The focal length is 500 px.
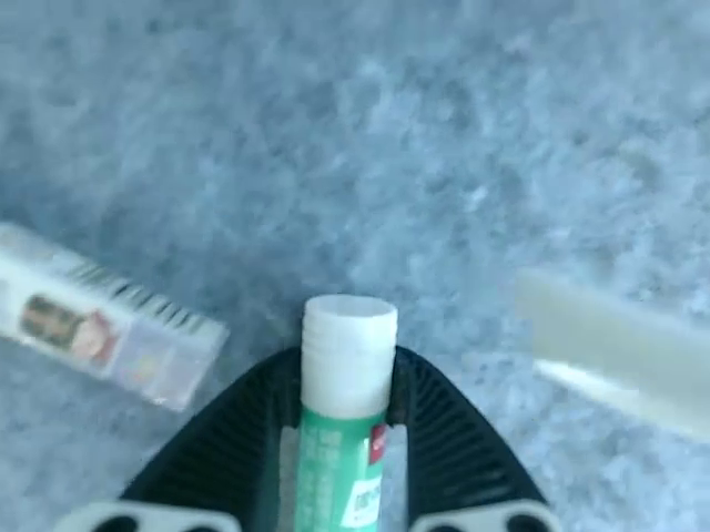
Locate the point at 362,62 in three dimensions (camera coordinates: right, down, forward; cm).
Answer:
(-0.2, -4.7, 11.5)

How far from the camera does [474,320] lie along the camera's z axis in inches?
5.28

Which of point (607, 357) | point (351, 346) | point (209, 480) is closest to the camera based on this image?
point (209, 480)

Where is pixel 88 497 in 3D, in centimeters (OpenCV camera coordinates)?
(-8.3, 6.8, 14.7)

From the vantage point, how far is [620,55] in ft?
0.377

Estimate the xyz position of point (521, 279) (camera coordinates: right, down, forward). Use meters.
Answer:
(0.040, 0.003, 0.131)

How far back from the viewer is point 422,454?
9.2cm

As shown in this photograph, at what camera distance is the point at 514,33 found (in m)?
0.113

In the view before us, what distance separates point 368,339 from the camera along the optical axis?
0.356 feet

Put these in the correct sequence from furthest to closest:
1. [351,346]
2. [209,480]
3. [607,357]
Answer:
[607,357], [351,346], [209,480]

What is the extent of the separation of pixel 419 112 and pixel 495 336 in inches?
2.44

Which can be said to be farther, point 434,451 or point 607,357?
point 607,357

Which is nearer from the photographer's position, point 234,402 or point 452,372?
point 234,402

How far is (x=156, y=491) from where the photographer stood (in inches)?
3.18

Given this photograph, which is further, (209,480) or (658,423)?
(658,423)

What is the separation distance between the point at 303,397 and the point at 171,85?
7.8 centimetres

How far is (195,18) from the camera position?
11.2cm

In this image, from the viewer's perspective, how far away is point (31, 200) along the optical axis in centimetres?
12.3

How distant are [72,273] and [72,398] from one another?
0.139 feet

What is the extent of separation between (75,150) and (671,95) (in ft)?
0.464

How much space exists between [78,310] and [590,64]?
0.130 meters

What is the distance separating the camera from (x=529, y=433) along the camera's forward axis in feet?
0.473

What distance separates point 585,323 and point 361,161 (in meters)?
0.073
